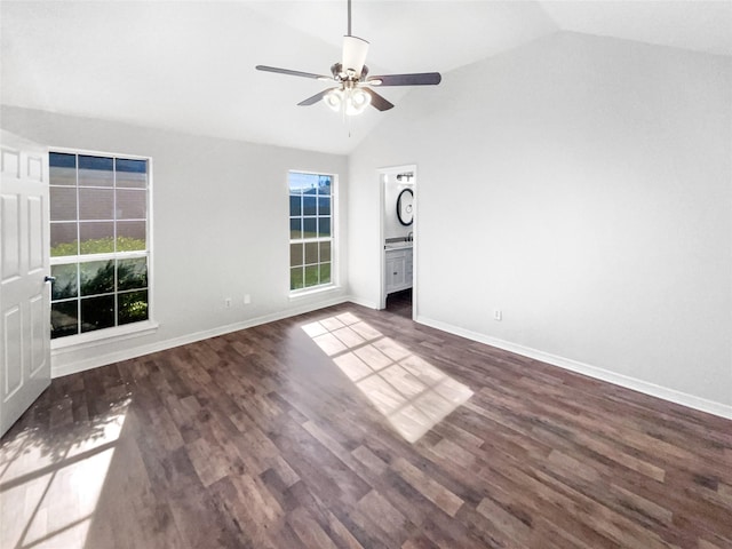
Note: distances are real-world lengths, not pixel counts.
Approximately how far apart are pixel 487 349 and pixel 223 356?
2968mm

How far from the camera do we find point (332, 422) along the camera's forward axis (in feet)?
8.43

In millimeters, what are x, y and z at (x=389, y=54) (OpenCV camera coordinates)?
(248, -2327, 3611)

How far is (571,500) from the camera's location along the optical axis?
186 cm

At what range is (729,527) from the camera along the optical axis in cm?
171

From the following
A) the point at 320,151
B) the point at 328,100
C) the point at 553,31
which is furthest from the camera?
the point at 320,151

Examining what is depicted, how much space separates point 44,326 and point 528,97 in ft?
16.5

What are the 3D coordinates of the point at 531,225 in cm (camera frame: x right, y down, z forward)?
(176, -52, 363)

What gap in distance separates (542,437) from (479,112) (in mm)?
3353

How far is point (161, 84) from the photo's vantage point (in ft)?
10.6

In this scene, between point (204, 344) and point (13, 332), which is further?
point (204, 344)

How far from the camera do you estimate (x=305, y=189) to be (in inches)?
212

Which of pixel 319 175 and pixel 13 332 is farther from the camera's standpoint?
pixel 319 175

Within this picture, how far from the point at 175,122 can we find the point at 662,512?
5.04 m

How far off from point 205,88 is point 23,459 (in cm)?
335

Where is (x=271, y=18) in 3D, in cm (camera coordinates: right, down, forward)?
(-83, -225, 301)

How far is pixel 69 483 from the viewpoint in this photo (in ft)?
6.51

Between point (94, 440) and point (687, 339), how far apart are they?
4565 millimetres

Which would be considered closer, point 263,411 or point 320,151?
point 263,411

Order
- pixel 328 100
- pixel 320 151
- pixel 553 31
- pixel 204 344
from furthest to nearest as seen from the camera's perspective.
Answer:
1. pixel 320 151
2. pixel 204 344
3. pixel 553 31
4. pixel 328 100

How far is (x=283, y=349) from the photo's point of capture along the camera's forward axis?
394cm

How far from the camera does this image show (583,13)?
2.66m

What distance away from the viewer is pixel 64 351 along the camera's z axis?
328 cm
